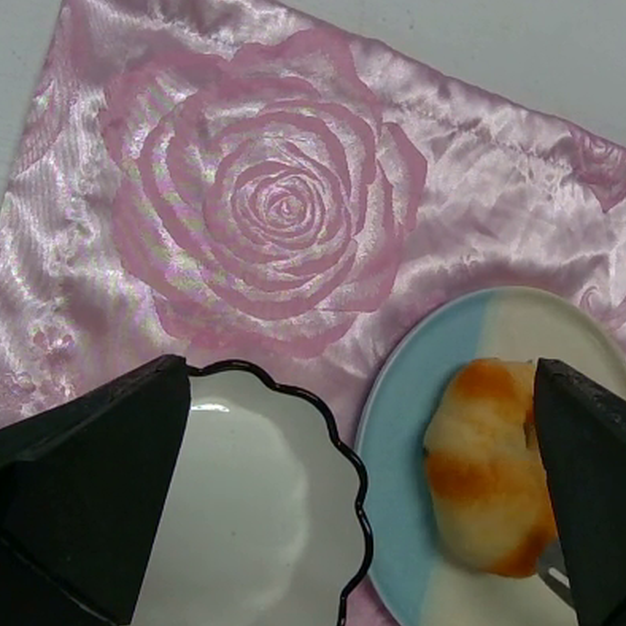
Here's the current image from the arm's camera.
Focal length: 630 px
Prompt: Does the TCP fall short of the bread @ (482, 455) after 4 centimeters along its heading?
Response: Yes.

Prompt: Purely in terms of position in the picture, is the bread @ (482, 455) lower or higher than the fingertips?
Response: In the picture, the bread @ (482, 455) appears lower than the fingertips.

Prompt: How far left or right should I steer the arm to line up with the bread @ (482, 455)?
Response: Around 5.4 centimeters right.

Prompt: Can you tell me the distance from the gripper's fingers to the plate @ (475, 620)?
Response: It measures 24.7 centimeters.

